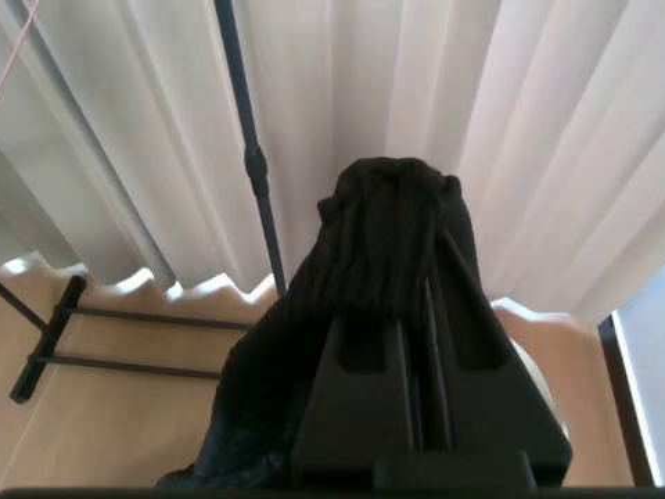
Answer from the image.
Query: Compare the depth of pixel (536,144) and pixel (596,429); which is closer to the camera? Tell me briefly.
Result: Going with pixel (536,144).
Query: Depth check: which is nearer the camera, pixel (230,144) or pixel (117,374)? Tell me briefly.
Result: Closer: pixel (230,144)
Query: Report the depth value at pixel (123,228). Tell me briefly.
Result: Close to 125 centimeters.
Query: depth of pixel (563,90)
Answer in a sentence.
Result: I'd say 75 centimeters.
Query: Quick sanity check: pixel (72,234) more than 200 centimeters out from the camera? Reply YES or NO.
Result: NO
